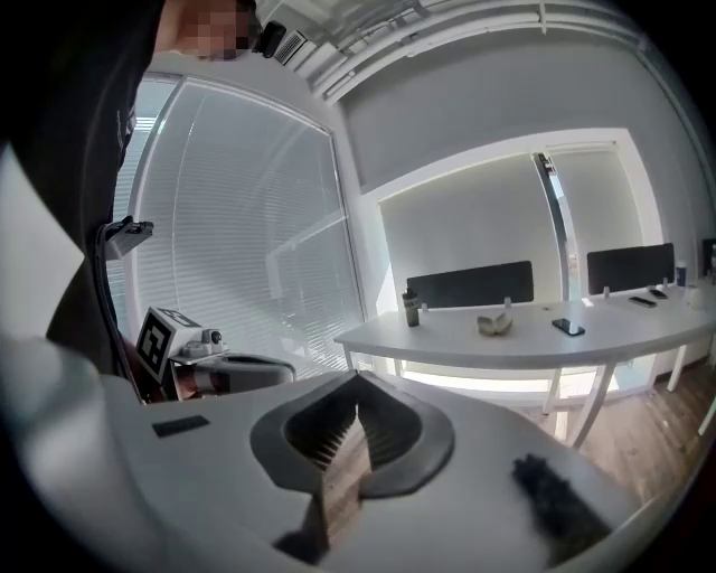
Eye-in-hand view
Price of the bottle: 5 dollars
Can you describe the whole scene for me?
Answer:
A gripper is holding a brown, wood-like piece above a white surface in a bright room with white walls. A person in dark clothes stands on the left near a window with blinds, beside a device with a black and white marker cube. Further back, a long white table with dark divider panels holds a bottle, a phone and a few other small items.
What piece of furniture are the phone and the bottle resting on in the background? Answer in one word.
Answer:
Table
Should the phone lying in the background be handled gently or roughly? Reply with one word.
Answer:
Gently
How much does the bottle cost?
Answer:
5 dollars
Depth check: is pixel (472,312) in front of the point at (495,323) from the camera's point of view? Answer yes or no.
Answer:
no
